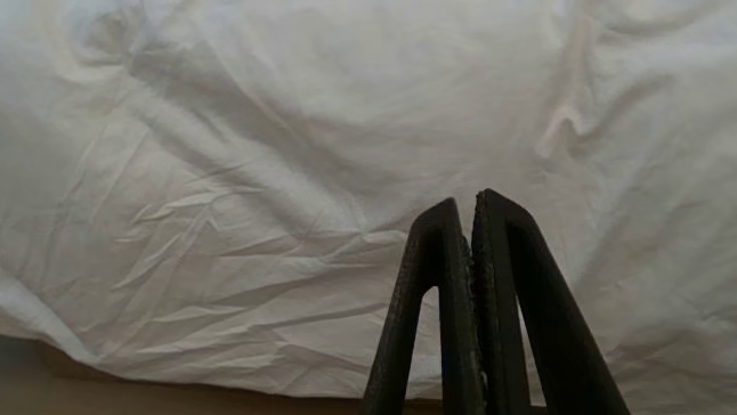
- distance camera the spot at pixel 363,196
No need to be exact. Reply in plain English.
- About 0.51 meters from the camera.
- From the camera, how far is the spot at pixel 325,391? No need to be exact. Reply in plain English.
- 0.61 meters.
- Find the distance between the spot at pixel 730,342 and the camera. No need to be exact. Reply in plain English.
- It's roughly 0.50 meters from the lens.
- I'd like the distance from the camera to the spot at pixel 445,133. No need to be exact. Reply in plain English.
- I'd say 0.48 meters.
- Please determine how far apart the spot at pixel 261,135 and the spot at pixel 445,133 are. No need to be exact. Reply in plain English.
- The distance is about 0.13 meters.
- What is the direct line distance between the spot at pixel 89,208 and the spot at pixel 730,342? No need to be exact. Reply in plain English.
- 0.46 meters
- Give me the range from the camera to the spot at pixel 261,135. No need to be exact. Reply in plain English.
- Its depth is about 0.52 meters.
